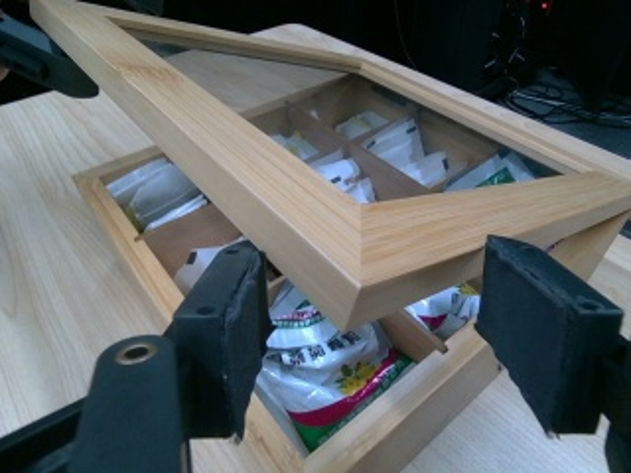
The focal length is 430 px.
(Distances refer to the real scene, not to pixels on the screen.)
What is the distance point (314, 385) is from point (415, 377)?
42 millimetres

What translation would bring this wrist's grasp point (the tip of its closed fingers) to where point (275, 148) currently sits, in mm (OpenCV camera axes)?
(-27, -33, 18)

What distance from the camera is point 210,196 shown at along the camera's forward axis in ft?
0.384

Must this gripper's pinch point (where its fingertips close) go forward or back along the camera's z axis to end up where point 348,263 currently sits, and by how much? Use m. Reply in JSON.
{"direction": "back", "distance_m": 0.028}

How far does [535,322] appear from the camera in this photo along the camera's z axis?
0.074 m

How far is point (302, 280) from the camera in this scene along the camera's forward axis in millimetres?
91

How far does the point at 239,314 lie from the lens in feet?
0.233

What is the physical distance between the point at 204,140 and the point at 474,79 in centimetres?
168.5

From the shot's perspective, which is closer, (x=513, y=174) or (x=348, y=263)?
(x=348, y=263)

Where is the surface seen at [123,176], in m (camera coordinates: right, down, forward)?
(-0.116, -0.036, 0.265)

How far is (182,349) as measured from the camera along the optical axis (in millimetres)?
66

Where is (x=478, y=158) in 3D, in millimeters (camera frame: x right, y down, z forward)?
(109, -52, 282)

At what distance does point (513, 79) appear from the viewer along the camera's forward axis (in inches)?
69.94

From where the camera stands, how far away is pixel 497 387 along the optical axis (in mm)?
232

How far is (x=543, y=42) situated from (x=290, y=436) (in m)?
2.187

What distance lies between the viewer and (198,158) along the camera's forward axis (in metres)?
0.116

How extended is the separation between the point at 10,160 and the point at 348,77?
32.0 centimetres

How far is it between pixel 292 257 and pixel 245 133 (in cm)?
5.9

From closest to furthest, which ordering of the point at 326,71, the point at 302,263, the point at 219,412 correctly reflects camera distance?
the point at 219,412, the point at 302,263, the point at 326,71

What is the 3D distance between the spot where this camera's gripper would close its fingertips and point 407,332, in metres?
0.082

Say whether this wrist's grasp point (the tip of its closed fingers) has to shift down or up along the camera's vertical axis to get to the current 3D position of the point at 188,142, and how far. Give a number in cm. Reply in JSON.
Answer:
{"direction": "up", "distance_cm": 3.2}

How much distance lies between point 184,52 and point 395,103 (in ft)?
0.514

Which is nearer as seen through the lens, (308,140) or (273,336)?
(273,336)

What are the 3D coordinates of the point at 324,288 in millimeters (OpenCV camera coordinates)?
(2, 10, 86)

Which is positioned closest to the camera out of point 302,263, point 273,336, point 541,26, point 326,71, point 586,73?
point 302,263

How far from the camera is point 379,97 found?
1.111 ft

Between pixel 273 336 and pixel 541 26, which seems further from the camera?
pixel 541 26
